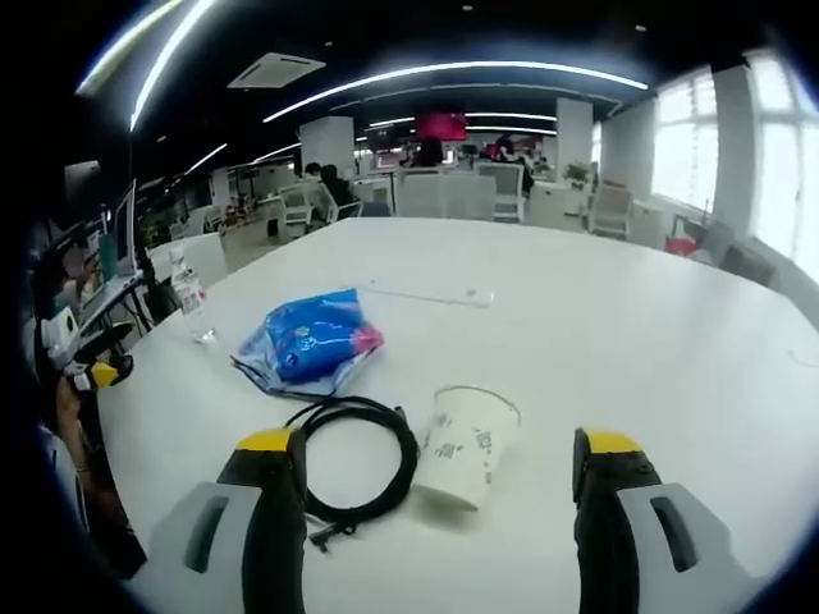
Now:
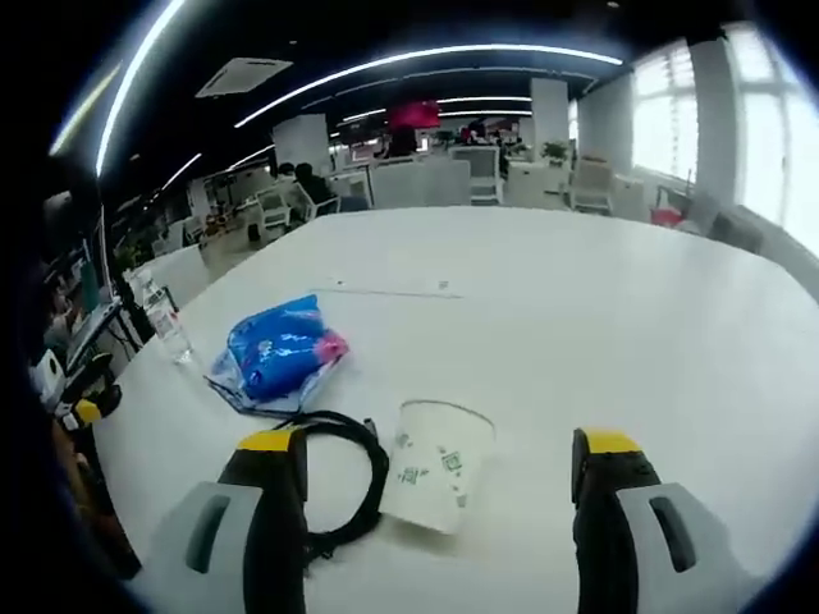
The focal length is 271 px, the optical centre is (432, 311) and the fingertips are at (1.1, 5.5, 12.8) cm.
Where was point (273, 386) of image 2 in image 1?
[308, 370]
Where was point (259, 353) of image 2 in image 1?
[295, 338]
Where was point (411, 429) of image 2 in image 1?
[450, 409]
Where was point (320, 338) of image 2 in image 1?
[357, 329]
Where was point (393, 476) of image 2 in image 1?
[431, 451]
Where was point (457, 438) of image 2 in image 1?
[489, 420]
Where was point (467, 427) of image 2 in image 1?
[498, 412]
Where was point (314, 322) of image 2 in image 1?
[353, 314]
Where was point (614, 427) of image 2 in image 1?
[616, 428]
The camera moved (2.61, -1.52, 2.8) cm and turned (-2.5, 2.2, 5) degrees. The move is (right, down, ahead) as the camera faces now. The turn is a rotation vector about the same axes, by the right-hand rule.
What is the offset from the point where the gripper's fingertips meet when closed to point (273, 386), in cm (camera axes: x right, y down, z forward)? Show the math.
Match in image 1: (308, 370)
Lens distortion: too large to triangulate
Estimated depth ≈ 24.2 cm
Right of the camera ≈ -16.8 cm
Down from the camera ≈ 8.0 cm
Offset = (right, down, depth) − fingertips = (-16.8, 8.0, 24.2) − (1.1, 5.5, 12.8) = (-17.9, 2.5, 11.4) cm
Between the fingers? no
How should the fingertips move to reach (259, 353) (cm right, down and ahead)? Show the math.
Match in image 1: (295, 338)
Lens distortion: too large to triangulate
Estimated depth ≈ 24.4 cm
Right of the camera ≈ -18.5 cm
Down from the camera ≈ 4.5 cm
Offset = (right, down, depth) − fingertips = (-18.5, 4.5, 24.4) − (1.1, 5.5, 12.8) = (-19.6, -1.0, 11.6) cm
Between the fingers? no
